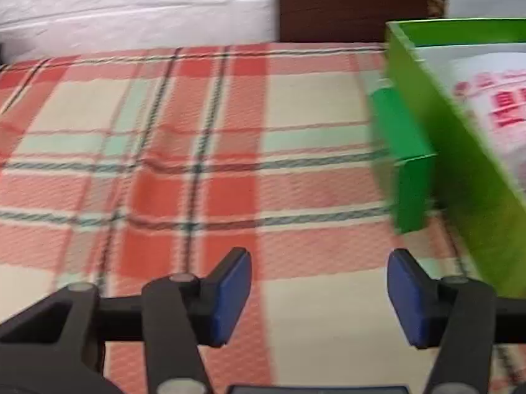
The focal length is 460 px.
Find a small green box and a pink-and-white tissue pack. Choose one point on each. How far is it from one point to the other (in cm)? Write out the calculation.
Small green box: pixel (404, 148), depth ≈ 22.9 cm
Pink-and-white tissue pack: pixel (516, 105), depth ≈ 25.1 cm
Difference across the image ≈ 7.7 cm
Depth difference = 25.1 - 22.9 = 2.2 cm
Straight-line distance = √(difference across the image² + depth difference²) = √(7.7² + 2.2²) = 8.0 cm
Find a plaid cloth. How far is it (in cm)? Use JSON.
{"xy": [113, 155], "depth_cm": 30.6}
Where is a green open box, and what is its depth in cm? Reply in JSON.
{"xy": [460, 136], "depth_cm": 24.0}
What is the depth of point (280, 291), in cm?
23.2
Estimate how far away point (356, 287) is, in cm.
23.3
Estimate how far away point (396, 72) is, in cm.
31.9
